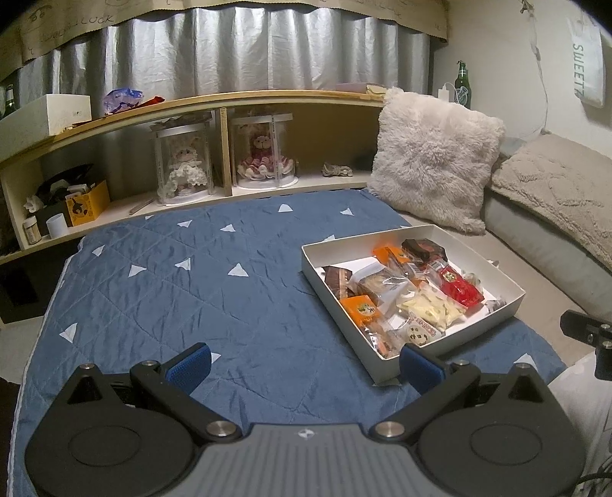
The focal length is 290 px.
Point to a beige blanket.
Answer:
[555,191]

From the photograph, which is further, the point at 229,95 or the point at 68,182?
the point at 68,182

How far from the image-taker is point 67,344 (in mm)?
316

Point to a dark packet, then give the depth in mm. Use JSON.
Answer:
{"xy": [421, 249], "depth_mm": 528}

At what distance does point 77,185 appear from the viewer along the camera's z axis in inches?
25.28

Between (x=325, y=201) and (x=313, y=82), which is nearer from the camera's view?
(x=325, y=201)

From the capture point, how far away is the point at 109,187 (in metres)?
0.823

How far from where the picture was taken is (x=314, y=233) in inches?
24.55

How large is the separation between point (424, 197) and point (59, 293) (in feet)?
2.917

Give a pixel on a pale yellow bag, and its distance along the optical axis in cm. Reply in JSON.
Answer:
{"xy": [432, 308], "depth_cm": 39.3}

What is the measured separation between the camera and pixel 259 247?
0.571m

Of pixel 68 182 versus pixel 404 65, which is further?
pixel 404 65

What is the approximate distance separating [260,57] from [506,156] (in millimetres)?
903

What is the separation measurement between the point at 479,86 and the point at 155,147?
1.285m

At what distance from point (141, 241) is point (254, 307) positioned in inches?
13.07

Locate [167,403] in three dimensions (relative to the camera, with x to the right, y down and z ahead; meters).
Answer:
(-0.039, 0.035, 0.068)

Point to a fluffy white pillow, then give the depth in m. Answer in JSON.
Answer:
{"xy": [432, 161], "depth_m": 0.648}

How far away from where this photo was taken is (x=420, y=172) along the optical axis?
0.675 metres

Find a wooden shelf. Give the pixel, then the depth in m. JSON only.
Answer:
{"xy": [230, 103], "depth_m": 0.603}

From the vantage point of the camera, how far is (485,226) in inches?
27.69

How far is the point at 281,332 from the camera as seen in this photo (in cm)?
40.2

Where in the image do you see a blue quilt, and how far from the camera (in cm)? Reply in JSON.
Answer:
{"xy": [214, 287], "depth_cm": 46.8}

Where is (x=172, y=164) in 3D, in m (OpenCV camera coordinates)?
(-0.366, -0.316, 0.685)
